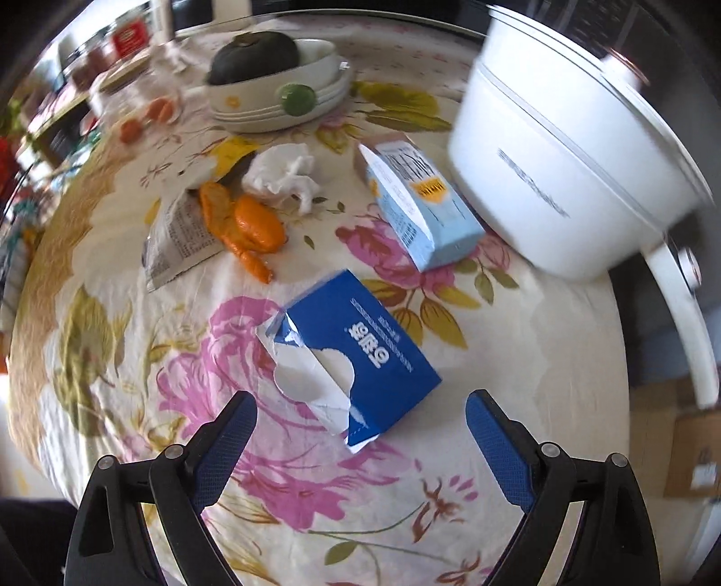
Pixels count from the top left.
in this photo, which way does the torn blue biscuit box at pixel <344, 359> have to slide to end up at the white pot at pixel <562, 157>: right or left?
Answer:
Right.
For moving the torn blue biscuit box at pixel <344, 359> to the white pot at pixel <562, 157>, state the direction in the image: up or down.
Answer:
Up.
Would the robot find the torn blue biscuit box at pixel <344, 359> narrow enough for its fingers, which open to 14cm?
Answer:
Yes.
